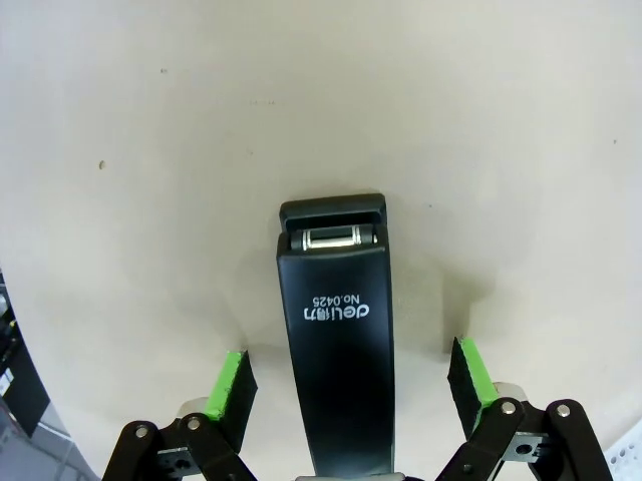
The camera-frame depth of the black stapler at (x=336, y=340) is 0.11 meters.
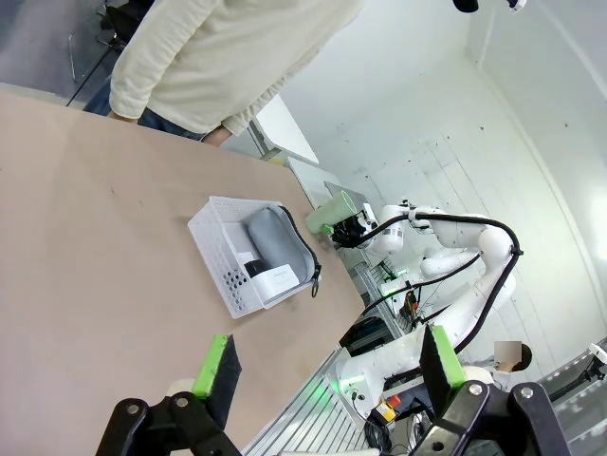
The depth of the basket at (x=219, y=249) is 0.58 meters.
